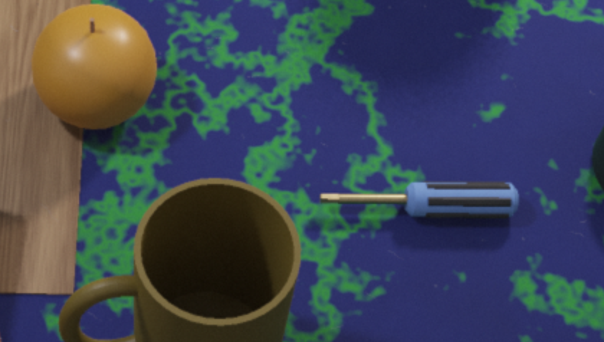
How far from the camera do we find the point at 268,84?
2.544ft

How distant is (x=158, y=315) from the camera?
57.7 centimetres

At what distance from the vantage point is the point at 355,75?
0.786m

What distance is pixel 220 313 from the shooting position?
0.688 m

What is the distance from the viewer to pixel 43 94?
0.710 metres
